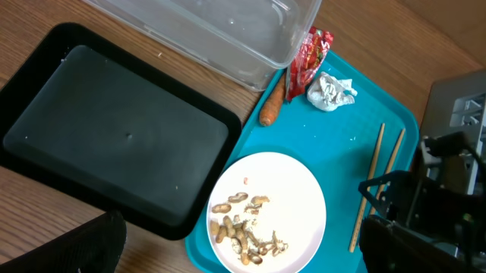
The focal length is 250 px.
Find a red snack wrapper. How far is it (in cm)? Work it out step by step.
Position in the image: (306, 64)
Edges: (286, 98), (324, 31)
Size in pixels = sqrt((324 - 286)**2 + (98 - 31)**2) = 77 px
Real size ~ 12.9 cm
Distance = focal length * real size / size in pixels = 250 * 12.9 / 77 = 41.9 cm
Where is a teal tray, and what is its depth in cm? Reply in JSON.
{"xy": [328, 139], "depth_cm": 42.7}
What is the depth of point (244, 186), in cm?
37.1
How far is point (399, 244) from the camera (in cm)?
7.3
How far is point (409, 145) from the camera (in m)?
0.47
